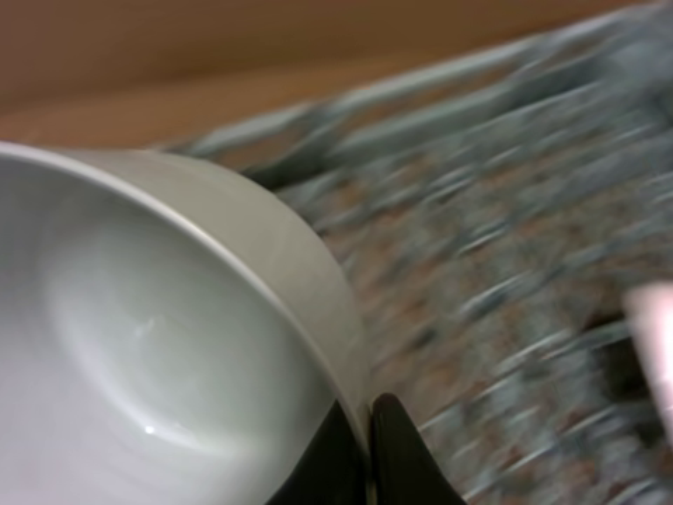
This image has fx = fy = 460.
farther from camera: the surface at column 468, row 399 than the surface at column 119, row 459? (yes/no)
Yes.
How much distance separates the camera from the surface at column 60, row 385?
Approx. 13.5 cm.
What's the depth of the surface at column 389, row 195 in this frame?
Approx. 37.9 cm.
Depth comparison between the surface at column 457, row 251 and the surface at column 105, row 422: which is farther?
The surface at column 457, row 251.
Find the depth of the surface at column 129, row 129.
Approx. 41.1 cm.
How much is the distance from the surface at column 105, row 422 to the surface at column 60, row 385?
Approx. 1.7 cm.
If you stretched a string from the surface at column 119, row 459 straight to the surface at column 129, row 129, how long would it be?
Approx. 34.6 cm.
